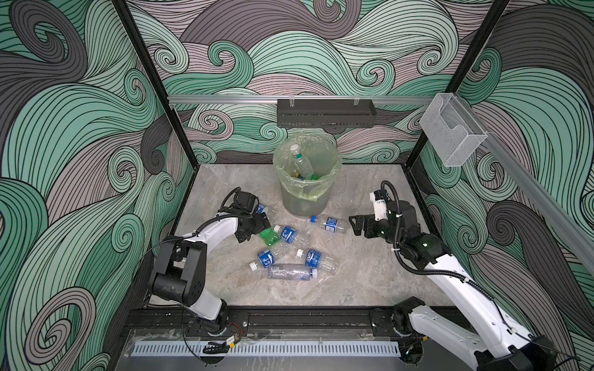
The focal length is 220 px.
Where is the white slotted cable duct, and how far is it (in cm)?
(264, 348), 71.1 cm
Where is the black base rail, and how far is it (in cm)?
(252, 322), 76.1 cm
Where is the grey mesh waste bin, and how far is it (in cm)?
(297, 204), 96.5 cm
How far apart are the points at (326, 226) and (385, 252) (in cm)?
26.0
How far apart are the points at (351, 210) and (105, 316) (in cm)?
96.1
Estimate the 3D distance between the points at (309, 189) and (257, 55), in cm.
54.6
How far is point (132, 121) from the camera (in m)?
0.790
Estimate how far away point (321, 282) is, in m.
0.844
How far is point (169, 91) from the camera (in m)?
0.955
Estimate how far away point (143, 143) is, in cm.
85.5
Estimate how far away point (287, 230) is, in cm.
91.2
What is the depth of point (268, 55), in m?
0.854
